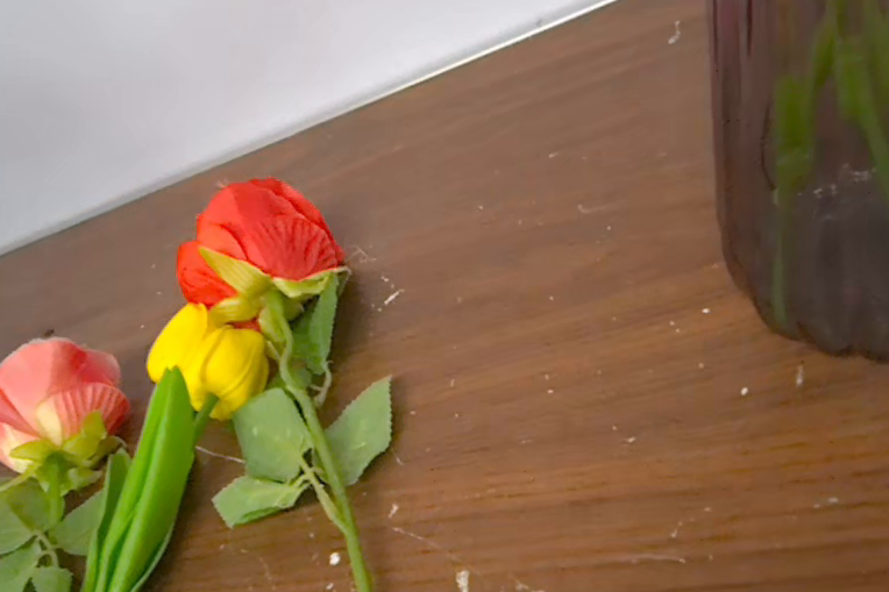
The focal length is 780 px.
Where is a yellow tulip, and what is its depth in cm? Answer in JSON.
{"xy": [218, 356], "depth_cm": 37.0}
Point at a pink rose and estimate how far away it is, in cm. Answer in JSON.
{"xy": [55, 385], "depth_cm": 39.1}
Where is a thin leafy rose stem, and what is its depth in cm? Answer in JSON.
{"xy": [326, 457], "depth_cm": 32.3}
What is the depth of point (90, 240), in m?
0.627
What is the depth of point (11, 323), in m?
0.599
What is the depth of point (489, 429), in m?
0.306
